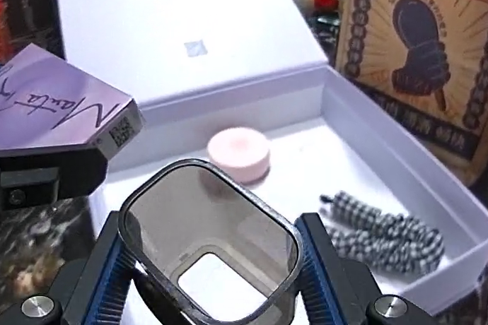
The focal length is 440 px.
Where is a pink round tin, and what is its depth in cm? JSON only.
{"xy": [240, 152], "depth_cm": 34.4}
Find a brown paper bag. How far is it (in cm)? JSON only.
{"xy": [436, 21], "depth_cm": 29.0}
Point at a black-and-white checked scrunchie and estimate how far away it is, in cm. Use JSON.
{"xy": [387, 234], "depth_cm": 26.7}
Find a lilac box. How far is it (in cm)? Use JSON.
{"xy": [408, 148], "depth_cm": 29.3}
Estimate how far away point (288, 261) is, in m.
0.10
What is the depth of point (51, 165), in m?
0.13
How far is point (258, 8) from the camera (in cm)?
41.0
